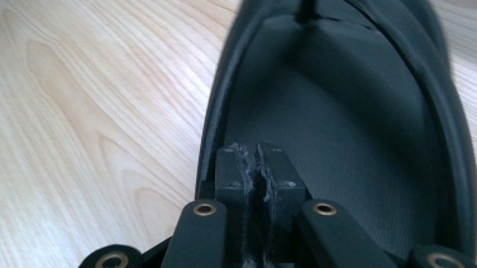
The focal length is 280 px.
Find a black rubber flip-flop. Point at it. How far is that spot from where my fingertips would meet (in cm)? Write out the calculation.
Where the fingertips would meet: at (247, 167), depth: about 11.2 cm
Black rubber flip-flop: at (335, 90), depth: about 15.5 cm
Ahead = object depth - fingertip depth = 15.5 - 11.2 = 4.3 cm
Right of the fingertips: about 5.3 cm
Down from the fingertips: about -4.1 cm
Distance = sqrt(ahead^2 + right^2 + down^2) = sqrt(4.3^2 + 5.3^2 + (-4.1)^2) = 8.0 cm
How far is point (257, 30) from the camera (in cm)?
18.0
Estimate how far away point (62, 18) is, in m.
0.229
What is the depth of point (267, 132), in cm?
15.0
